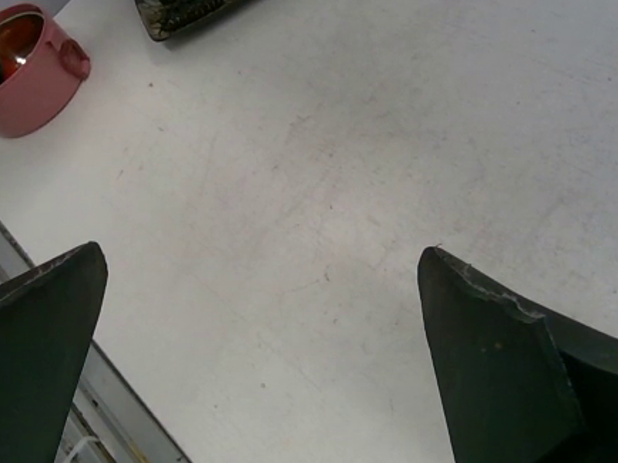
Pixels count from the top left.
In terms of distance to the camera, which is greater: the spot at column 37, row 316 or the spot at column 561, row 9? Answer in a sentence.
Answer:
Checking the spot at column 37, row 316 against the spot at column 561, row 9, the farther from the camera turns out to be the spot at column 561, row 9.
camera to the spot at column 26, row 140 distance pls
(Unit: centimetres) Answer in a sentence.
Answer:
The spot at column 26, row 140 lies at roughly 61.0 centimeters from the camera.
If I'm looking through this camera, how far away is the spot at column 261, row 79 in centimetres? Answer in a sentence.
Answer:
The spot at column 261, row 79 has a depth from the camera of 51.9 centimeters.
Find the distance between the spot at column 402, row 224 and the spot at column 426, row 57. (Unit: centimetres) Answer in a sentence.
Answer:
Measured in 3D, the distance from the spot at column 402, row 224 to the spot at column 426, row 57 is 15.4 centimeters.
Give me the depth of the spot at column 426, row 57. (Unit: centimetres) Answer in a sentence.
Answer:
The range from the camera to the spot at column 426, row 57 is 46.2 centimeters.
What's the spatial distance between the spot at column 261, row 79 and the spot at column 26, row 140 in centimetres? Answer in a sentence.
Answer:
The real-world distance between the spot at column 261, row 79 and the spot at column 26, row 140 is approximately 29.2 centimeters.
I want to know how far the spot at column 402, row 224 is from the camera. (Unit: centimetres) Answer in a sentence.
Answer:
Along the camera's viewing axis, the spot at column 402, row 224 is 40.5 centimeters out.
